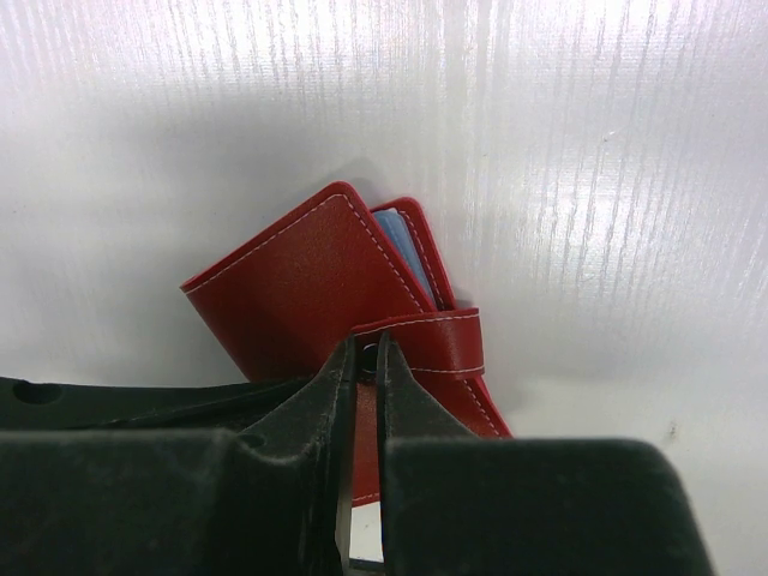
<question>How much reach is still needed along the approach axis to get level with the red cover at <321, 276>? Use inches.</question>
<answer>Around 0.4 in forward.</answer>
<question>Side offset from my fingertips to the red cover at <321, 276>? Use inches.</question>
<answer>My estimate is 0.5 in to the left.</answer>
